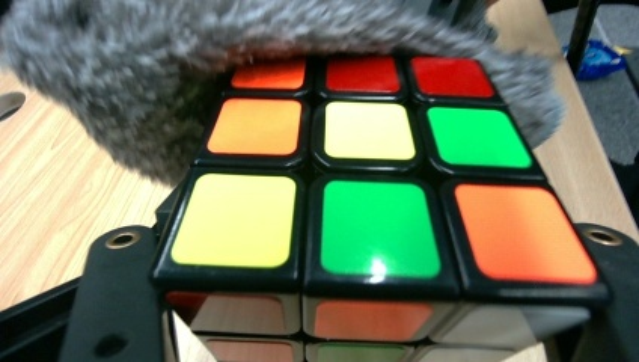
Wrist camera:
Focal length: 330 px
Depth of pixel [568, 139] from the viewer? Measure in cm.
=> 21.4 cm from the camera.
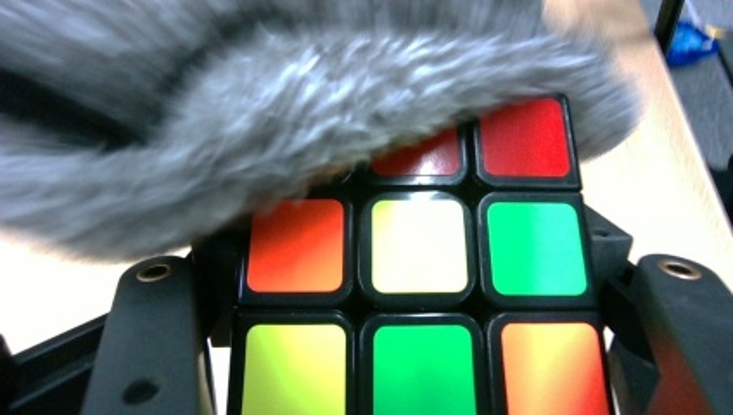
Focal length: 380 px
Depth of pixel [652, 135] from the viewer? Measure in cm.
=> 20.6 cm from the camera.
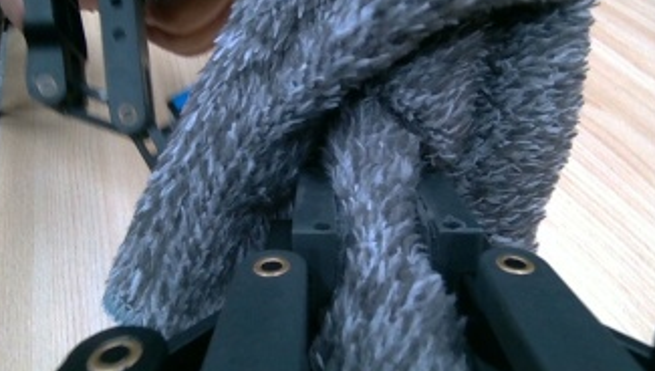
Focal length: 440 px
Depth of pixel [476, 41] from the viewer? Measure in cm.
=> 8.9 cm from the camera.
